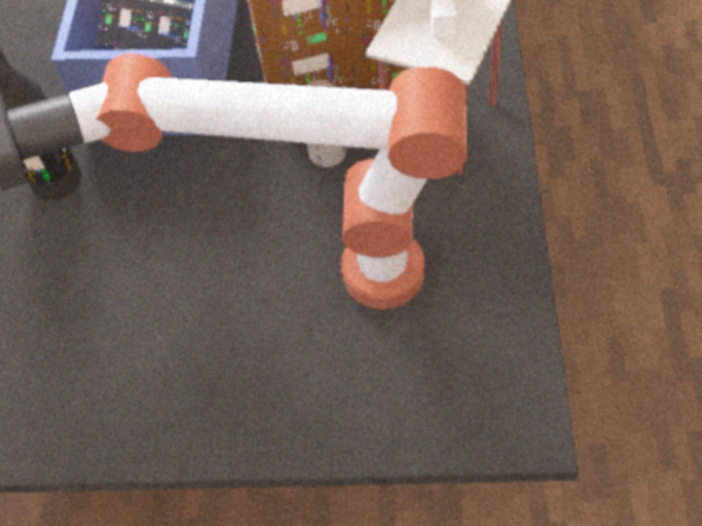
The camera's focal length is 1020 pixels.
Please report the distance between the lens and the point at (82, 17). Tell me briefly.
=> 1.45 m, roughly.
Depth to the point at (291, 136), please. Tell me briefly.
=> Somewhere near 1.12 m.
How far back from the block located at (442, 14) is the point at (30, 204) along the optical axis? Tell me briefly.
=> 0.21 m behind.
Distance from camera: which is greater, the point at (391, 242) or the box located at (142, 20)? Tell me briefly.
=> The box located at (142, 20) is the farther one.
what depth is the point at (236, 97) at
Tell me briefly.
=> Estimated at 1.14 m.
In this picture, how far from the camera is the point at (191, 475)? Tell me briefly.
=> 1.23 m.
Please report the distance between the lens and the point at (221, 226). Tell me briefly.
=> 1.41 m from the camera.
Please compute the straight-line distance between the block located at (442, 14) and the box located at (142, 20). Tell me briefly.
=> Roughly 0.45 m in a straight line.
